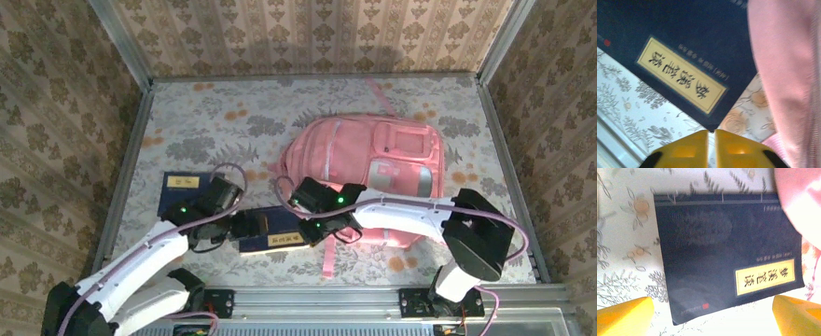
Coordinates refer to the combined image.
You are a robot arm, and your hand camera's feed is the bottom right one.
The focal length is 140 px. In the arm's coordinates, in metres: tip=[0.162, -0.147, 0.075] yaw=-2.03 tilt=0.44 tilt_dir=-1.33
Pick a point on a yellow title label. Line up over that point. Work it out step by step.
Yellow title label: at (765, 277)
Where the gripper would land: (695, 276)
Gap right in the picture ≈ 0.090 m
Gap up in the picture ≈ -0.013 m
Picture right, in the arm's axes = (cos(yaw), sin(yaw)) = (cos(-2.03), sin(-2.03)) = (-0.443, -0.896)
Picture up, in the arm's axes = (-sin(yaw), cos(yaw)) = (0.896, -0.443)
Move = gap right × picture right + gap up × picture up = 0.090 × (-0.443, -0.896) + (-0.013) × (0.896, -0.443) = (-0.052, -0.075) m
Target = tip + move = (0.162, -0.147) + (-0.052, -0.075) = (0.110, -0.222) m
Distance to move = √((-0.052)² + (-0.075)²) = 0.091 m
Lined up to begin with (within 0.02 m)? 0.091 ≥ 0.02, so no
